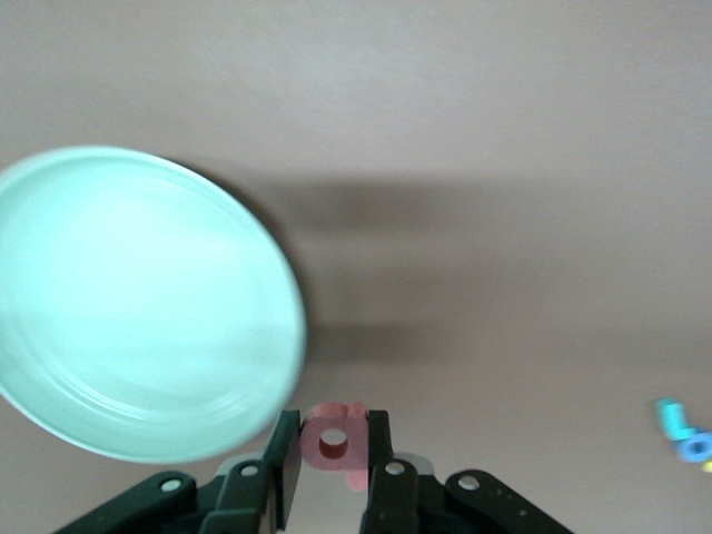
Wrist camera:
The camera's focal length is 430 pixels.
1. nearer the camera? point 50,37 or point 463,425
Point 50,37 is closer to the camera.
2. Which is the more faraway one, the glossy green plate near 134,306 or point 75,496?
Point 75,496 is deeper.
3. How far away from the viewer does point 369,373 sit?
Roughly 28.7 cm.
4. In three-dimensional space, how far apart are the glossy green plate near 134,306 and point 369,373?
Estimated: 15.5 cm.
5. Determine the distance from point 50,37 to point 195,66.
Close to 7.5 cm.
